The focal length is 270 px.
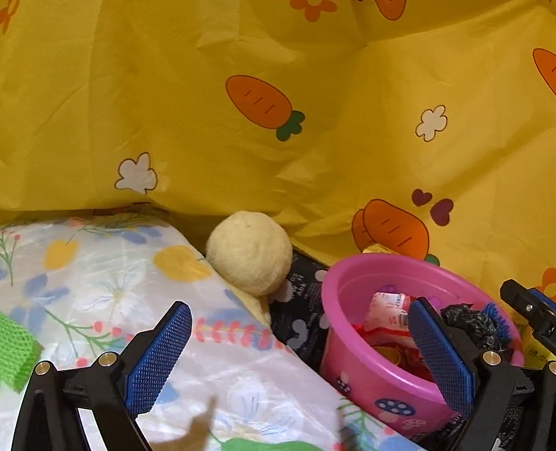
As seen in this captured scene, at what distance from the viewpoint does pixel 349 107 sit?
0.488 metres

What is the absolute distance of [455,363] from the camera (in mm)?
63

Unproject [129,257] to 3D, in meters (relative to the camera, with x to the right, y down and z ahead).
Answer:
(-0.193, 0.040, 0.308)

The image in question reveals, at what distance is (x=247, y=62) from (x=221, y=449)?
50.8 centimetres

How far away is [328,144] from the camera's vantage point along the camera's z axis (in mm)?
528

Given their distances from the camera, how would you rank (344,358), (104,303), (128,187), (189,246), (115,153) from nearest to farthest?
(344,358) → (104,303) → (115,153) → (128,187) → (189,246)

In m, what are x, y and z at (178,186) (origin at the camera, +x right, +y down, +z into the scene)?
(-0.152, -0.058, 0.387)

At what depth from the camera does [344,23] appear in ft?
1.255

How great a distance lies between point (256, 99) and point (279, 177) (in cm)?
17.0

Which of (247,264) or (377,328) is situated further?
(247,264)

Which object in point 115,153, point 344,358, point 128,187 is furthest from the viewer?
point 128,187

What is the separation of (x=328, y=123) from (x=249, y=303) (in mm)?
372

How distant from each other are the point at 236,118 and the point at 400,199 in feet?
1.048

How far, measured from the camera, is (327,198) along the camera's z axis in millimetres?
567

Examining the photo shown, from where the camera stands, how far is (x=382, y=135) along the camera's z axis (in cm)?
45.0

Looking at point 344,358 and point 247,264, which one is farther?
point 247,264

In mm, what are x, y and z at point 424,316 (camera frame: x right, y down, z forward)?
(57, 36, 91)

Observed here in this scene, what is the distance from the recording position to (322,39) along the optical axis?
15.91 inches

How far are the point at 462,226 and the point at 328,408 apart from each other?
365mm

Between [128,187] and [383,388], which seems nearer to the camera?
[383,388]

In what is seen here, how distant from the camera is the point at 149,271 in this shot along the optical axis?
30.0cm

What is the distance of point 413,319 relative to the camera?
10.2 centimetres

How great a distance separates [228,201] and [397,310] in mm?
346
